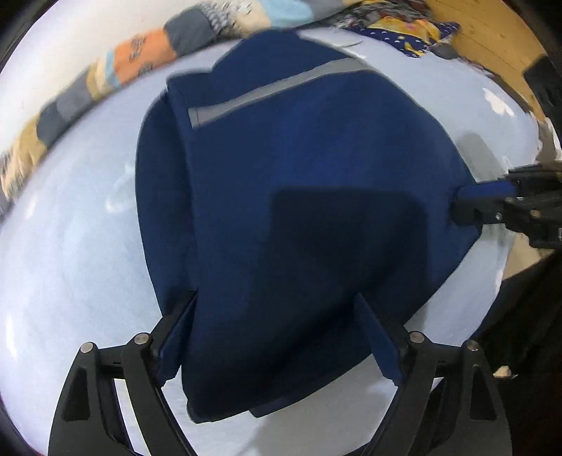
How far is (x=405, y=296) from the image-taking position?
0.370 feet

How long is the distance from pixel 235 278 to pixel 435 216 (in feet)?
0.452

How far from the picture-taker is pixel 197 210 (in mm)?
118

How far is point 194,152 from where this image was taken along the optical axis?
0.135 metres

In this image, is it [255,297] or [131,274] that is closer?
[255,297]

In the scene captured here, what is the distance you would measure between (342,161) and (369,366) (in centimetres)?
13.6

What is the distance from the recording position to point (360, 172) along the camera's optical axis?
129 mm

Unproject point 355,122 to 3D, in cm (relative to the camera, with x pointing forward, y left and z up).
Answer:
(13.9, -5.8, 8.4)

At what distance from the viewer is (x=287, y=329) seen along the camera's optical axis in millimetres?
100

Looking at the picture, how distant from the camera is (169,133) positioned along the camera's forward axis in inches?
5.96

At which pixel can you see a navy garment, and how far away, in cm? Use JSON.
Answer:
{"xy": [316, 175], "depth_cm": 12.9}

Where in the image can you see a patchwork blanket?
[140,59]

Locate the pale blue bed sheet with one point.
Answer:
[70, 245]

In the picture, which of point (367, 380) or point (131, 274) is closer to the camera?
point (367, 380)

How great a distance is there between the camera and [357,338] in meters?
0.104

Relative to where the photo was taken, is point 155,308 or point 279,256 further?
point 155,308

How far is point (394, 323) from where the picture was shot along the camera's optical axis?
7.8 cm

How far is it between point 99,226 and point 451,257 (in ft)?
1.050

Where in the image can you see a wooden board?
(492,31)

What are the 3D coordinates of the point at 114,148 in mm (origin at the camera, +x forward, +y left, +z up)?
(228, 238, 125)

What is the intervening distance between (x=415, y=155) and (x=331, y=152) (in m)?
0.070
